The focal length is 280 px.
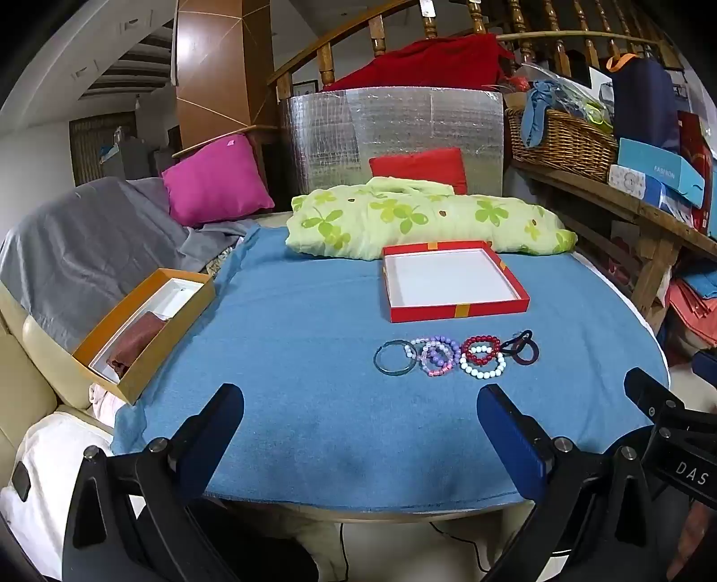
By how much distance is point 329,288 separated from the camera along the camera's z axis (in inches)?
23.53

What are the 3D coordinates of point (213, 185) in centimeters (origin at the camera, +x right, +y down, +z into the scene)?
(-51.4, -43.6, 81.4)

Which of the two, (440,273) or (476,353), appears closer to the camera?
(476,353)

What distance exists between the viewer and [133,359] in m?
0.38

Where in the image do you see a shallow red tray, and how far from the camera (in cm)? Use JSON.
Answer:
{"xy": [452, 282], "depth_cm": 55.3}

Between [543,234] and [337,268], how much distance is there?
590mm

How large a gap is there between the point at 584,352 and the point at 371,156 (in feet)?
3.77

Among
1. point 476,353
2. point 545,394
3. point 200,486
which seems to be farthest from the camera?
point 476,353

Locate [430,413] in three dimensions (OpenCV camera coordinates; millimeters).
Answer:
(92, 136, 325)

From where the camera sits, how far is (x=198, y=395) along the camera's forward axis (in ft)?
1.24

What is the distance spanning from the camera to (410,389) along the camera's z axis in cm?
35.7

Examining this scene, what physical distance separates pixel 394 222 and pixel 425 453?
0.54 m

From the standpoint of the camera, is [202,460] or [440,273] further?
[440,273]

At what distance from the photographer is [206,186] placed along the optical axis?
805 millimetres

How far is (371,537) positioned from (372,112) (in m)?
1.50

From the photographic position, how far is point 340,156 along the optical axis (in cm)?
114.1

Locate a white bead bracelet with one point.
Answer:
(484, 366)

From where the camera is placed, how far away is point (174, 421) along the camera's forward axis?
340mm

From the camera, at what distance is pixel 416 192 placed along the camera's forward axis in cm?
91.6
